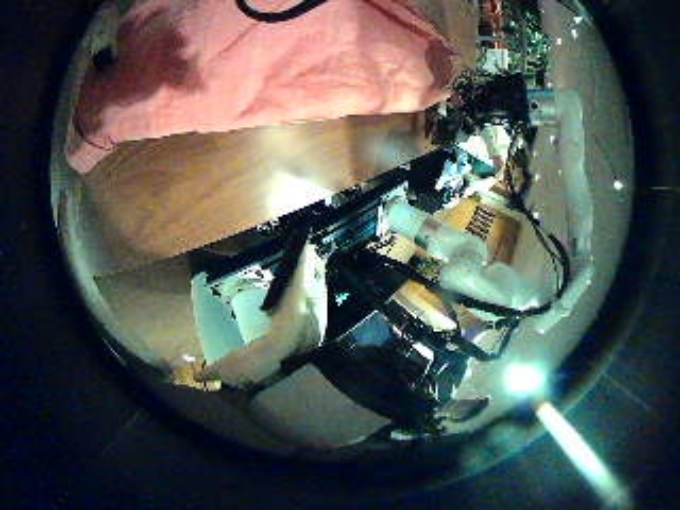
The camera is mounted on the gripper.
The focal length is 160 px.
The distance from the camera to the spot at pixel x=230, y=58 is 9 cm.
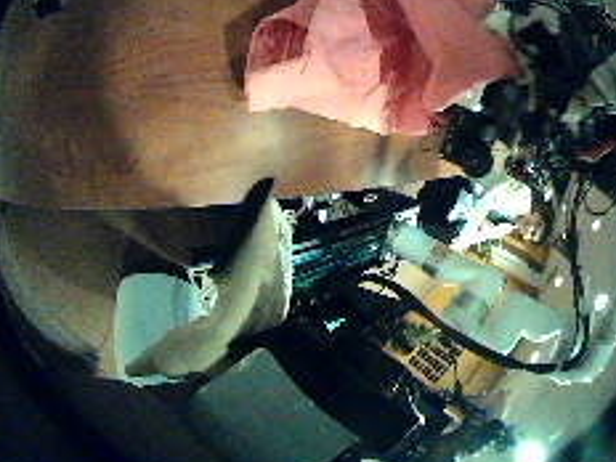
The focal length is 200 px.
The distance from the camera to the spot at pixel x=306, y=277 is 47 cm.
